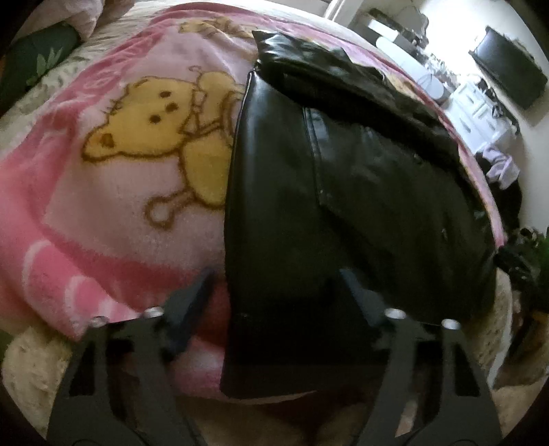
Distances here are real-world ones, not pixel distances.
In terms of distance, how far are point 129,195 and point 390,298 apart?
0.190 m

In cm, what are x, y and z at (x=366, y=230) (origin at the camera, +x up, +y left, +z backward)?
(-0.8, -6.7, -14.3)

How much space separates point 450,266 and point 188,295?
0.840ft

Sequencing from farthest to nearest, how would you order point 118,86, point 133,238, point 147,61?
point 147,61, point 118,86, point 133,238

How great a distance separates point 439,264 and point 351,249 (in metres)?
0.127

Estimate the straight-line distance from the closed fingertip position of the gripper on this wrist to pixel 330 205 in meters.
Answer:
0.059

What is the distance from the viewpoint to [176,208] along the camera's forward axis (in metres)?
0.117

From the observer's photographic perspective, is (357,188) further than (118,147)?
Yes

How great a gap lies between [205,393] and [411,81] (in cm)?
94.1

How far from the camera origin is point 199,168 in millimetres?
135

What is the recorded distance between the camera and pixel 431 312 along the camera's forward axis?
0.142 metres

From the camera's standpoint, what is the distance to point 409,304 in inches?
5.34

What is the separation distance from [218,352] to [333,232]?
10.0 cm

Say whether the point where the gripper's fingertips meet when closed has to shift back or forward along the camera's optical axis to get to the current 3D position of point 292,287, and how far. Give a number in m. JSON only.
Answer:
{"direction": "back", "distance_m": 0.022}

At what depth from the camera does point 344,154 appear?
0.562 ft

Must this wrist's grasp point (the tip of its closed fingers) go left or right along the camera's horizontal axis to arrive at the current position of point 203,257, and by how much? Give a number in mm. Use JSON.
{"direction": "left", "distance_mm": 39}

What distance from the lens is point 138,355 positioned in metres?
0.047

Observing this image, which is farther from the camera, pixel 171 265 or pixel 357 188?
pixel 357 188

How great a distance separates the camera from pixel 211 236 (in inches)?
4.68

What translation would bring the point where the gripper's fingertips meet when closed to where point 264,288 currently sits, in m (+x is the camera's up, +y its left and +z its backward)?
(-0.001, 0.005, 0.027)

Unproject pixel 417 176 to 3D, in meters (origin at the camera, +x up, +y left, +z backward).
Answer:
(0.050, -0.171, -0.207)

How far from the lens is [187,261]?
0.108 meters

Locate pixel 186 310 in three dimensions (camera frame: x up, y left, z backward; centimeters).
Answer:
(-3.7, 3.6, -7.5)

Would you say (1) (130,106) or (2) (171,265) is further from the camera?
(1) (130,106)

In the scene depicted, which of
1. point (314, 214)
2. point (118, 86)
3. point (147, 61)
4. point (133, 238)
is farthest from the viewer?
point (147, 61)

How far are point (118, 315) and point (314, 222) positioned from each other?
129mm

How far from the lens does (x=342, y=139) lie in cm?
18.2
